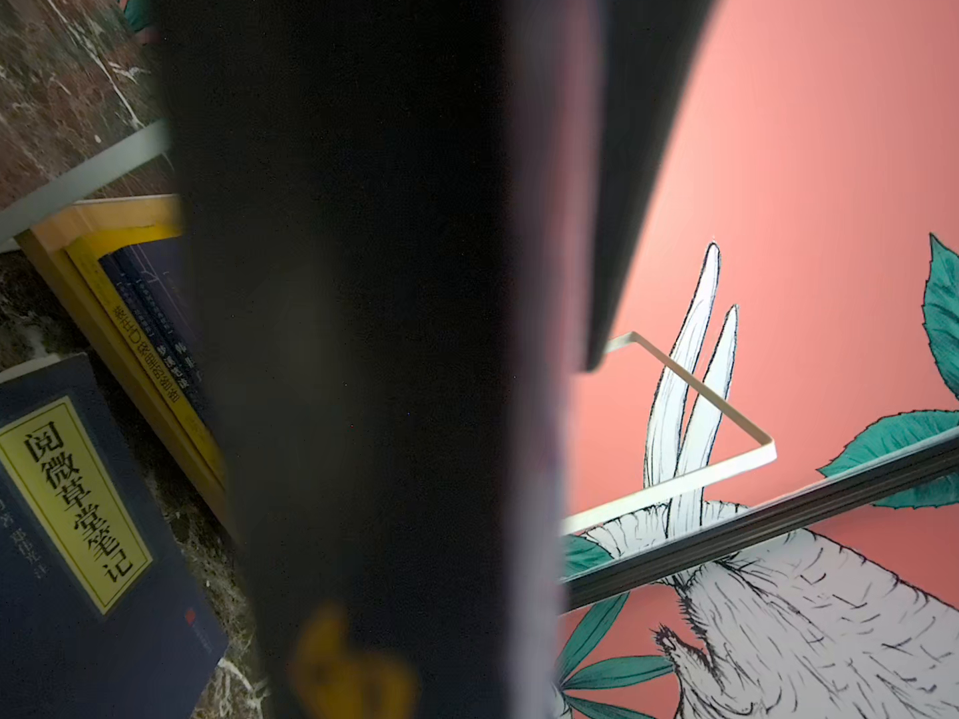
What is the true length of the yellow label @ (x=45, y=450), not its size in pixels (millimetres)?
Around 89 mm, longest side.

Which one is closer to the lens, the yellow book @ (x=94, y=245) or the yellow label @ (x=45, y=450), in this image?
It looks like the yellow label is nearer.

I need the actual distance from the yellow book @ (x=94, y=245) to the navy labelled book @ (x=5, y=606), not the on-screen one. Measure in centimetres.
approx 16.5 cm

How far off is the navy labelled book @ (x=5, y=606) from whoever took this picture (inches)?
Roughly 6.6 in.

